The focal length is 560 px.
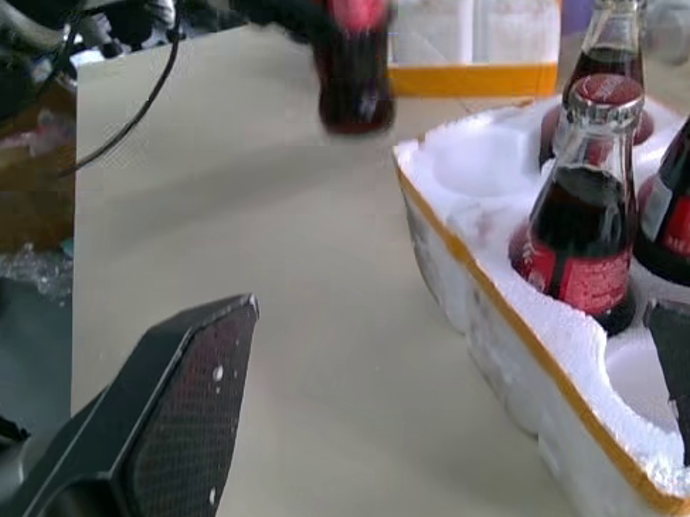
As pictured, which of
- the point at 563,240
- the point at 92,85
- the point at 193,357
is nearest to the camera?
the point at 193,357

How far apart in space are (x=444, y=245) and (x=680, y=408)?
219mm

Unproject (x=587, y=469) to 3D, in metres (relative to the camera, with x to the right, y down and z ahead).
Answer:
(0.104, 0.091, 0.230)

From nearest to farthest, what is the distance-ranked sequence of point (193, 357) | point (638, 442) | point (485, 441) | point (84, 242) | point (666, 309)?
1. point (193, 357)
2. point (666, 309)
3. point (638, 442)
4. point (485, 441)
5. point (84, 242)

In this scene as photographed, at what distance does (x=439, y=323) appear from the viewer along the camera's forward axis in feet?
1.213

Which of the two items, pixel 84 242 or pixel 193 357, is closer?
pixel 193 357

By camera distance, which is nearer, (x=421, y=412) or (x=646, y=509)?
(x=646, y=509)

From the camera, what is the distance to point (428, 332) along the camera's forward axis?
366 millimetres

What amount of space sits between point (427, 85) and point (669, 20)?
0.802ft

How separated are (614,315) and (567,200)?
66mm

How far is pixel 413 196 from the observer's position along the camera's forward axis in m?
0.331

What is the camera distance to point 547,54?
0.522 metres

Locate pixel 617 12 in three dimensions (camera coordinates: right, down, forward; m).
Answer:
(0.147, -0.133, 0.298)

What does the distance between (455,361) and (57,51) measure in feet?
1.142

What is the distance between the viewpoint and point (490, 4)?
0.506 meters

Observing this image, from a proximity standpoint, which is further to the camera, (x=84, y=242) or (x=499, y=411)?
(x=84, y=242)

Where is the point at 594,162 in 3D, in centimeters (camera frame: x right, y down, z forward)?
(10.0, -3.8, 21.9)

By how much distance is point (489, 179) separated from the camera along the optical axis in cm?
34.4

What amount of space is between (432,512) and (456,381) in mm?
81

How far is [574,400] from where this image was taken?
214mm

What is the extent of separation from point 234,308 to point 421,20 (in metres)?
0.504

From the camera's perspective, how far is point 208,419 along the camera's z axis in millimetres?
77

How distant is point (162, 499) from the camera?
0.206ft
